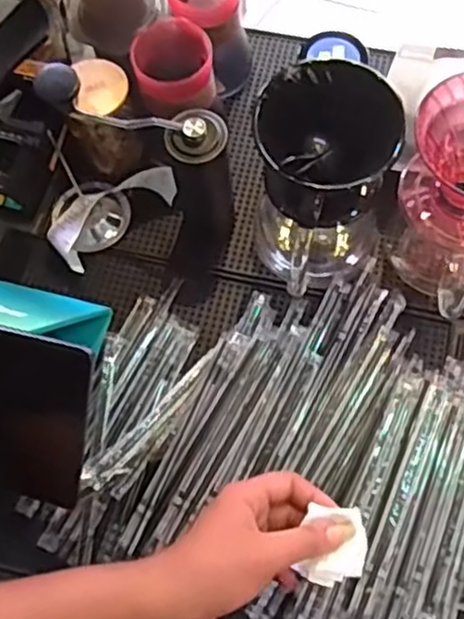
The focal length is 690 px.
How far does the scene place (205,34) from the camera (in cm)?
62.2

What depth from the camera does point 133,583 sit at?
441 mm

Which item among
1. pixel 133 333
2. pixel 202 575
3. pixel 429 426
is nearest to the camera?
pixel 202 575

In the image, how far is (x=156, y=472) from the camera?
0.590 m

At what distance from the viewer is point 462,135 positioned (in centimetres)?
55.4

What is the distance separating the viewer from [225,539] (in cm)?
46.4

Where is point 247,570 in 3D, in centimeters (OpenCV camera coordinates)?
(1.0, 16.8, 46.1)

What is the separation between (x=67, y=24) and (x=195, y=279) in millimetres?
306

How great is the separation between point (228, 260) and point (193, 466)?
20.4 cm

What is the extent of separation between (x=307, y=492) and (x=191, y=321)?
203 mm

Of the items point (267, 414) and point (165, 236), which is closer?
point (267, 414)

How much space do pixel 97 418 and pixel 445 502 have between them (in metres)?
0.300

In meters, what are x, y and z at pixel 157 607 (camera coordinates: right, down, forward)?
(-0.045, 0.182, 0.439)

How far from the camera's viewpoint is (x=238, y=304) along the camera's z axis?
0.667 metres

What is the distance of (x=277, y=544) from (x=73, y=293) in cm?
31.7

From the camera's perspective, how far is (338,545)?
48.4cm

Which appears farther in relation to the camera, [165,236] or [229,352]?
[165,236]

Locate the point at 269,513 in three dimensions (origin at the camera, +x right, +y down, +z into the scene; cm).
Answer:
(2.7, 14.8, 51.5)

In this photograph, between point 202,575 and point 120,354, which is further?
point 120,354

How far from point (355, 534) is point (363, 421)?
125mm

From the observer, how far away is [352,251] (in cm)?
63.7

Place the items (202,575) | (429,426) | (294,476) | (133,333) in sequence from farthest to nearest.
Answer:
(133,333)
(429,426)
(294,476)
(202,575)

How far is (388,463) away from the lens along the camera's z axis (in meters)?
0.577
